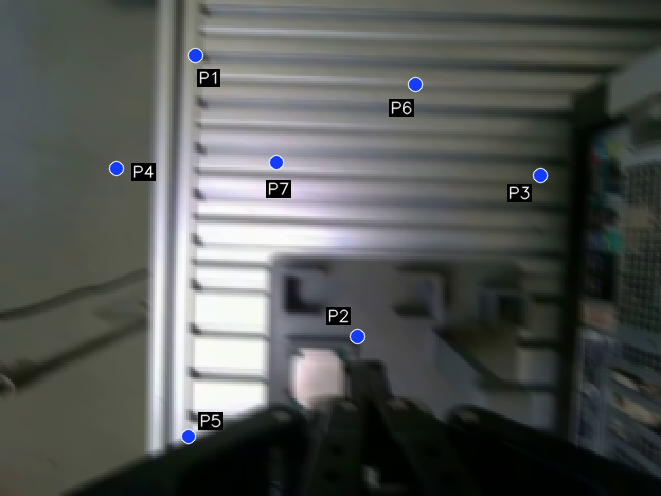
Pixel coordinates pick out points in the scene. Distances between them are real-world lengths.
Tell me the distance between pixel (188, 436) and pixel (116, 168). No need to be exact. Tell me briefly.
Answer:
Best guess: 1053 mm.
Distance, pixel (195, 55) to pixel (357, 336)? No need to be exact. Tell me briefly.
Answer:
I'd say 282 mm.
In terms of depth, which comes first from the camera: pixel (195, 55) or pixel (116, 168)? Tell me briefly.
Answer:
Pixel (195, 55), by the look of it.
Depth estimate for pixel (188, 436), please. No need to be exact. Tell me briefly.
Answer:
Depth: 367 mm.
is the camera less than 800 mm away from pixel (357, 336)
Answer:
Yes
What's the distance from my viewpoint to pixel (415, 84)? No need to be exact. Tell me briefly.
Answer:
Its depth is about 349 mm.
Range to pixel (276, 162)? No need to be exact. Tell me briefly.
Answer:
That's 355 mm.
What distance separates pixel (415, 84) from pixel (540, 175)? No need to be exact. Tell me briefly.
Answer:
Roughly 134 mm in a straight line.
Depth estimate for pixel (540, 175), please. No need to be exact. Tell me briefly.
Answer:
350 mm from the camera.
